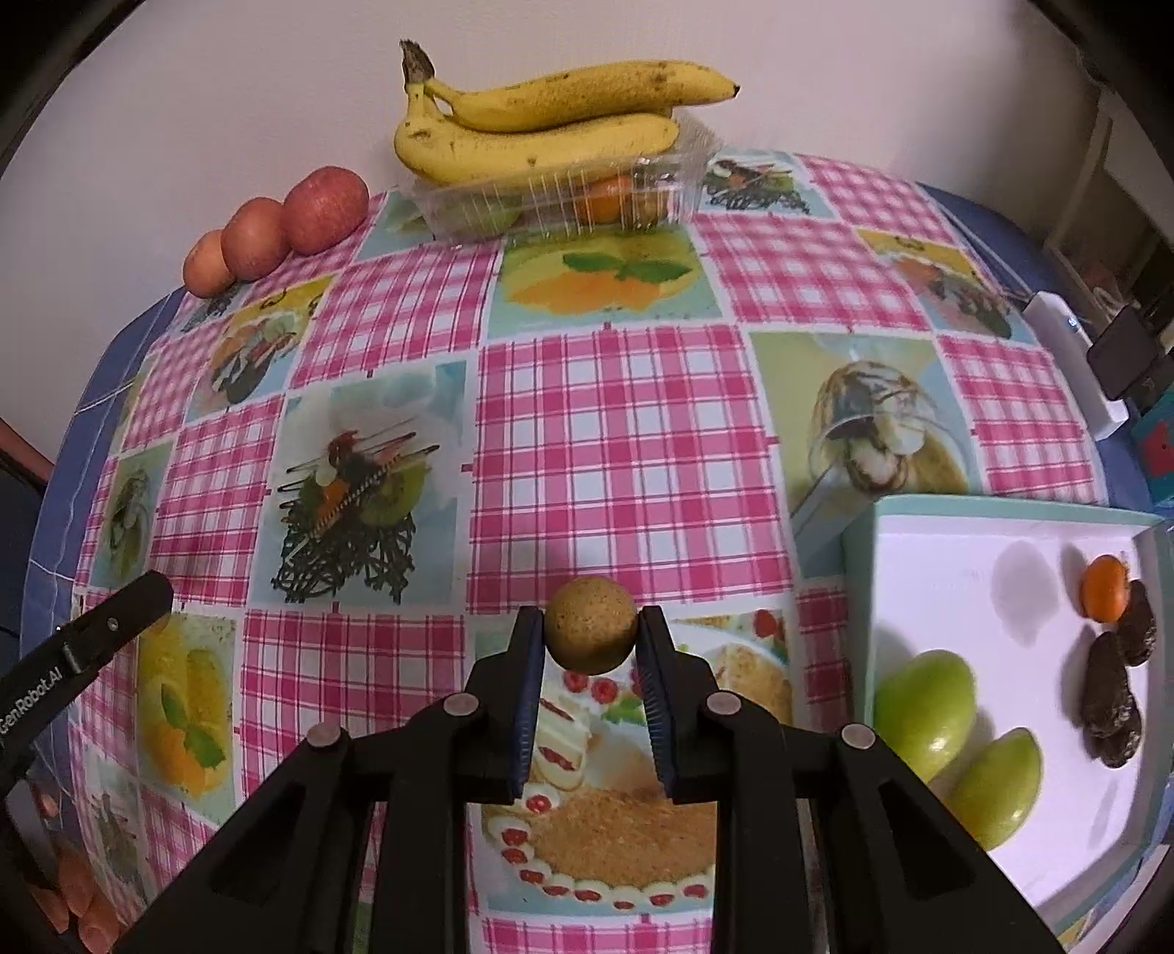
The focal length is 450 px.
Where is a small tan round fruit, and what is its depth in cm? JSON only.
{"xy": [593, 610], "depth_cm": 10.4}
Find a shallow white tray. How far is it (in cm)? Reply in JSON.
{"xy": [952, 558], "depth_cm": 14.0}
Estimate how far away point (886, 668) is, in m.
0.129
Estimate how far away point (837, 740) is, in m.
0.061
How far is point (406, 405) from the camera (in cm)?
19.4
